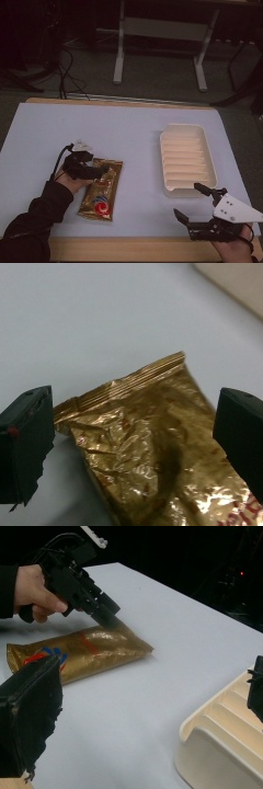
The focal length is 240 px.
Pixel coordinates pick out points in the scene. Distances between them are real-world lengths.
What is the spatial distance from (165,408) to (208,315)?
0.446 ft

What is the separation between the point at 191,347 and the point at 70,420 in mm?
129

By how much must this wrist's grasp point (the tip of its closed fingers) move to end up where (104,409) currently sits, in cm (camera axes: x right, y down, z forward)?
(-1.3, 0.0, -1.2)

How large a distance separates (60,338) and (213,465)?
0.405ft

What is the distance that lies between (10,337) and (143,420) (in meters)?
0.109

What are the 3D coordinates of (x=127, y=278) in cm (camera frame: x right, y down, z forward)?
(-0.4, -10.7, 22.0)

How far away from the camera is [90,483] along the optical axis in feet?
0.384

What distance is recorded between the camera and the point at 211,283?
254 mm

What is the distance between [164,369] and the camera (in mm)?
139

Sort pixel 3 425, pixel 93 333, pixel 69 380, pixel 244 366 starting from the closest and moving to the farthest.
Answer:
pixel 3 425 → pixel 69 380 → pixel 93 333 → pixel 244 366

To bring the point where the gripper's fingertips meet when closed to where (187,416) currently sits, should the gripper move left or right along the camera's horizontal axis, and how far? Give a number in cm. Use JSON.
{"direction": "right", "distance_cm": 2.4}

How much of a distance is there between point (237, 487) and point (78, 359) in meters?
0.114

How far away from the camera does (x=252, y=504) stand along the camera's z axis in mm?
94

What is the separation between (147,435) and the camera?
99 millimetres

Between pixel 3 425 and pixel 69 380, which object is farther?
pixel 69 380

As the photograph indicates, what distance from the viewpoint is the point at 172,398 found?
5.14 inches

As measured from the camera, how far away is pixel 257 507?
9.4cm

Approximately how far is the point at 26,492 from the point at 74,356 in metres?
0.103

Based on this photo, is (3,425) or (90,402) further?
(90,402)

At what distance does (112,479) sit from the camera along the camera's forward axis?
3.55 inches

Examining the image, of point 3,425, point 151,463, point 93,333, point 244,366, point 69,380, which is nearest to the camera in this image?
point 3,425

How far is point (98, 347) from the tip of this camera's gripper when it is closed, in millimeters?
70

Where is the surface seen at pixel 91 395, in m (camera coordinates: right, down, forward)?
(-0.018, 0.000, 0.102)

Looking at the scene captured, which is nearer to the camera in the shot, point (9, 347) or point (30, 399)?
point (30, 399)

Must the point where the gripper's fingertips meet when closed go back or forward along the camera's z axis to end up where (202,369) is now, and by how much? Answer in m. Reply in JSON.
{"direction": "forward", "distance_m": 0.069}

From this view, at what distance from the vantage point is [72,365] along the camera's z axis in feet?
0.497

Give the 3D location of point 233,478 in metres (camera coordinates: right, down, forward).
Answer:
(0.040, 0.033, 0.097)
